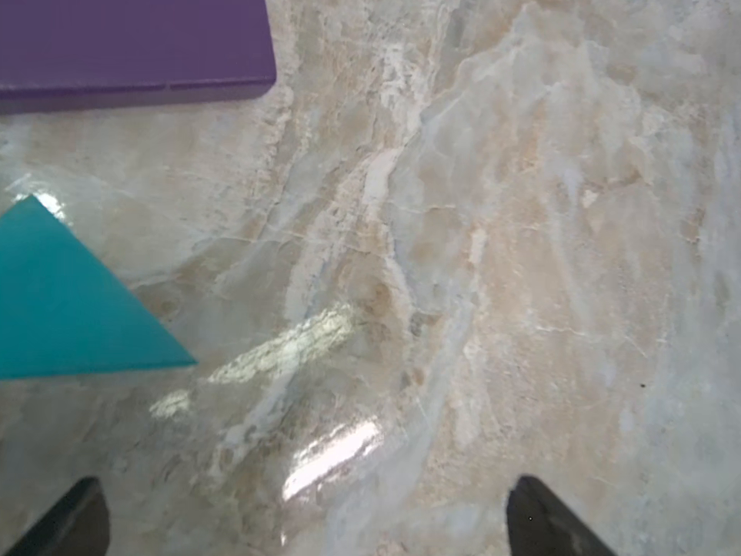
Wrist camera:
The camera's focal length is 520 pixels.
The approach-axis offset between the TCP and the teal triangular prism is 0.025 m.
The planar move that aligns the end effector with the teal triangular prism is 0.061 m to the left and 0.020 m up.
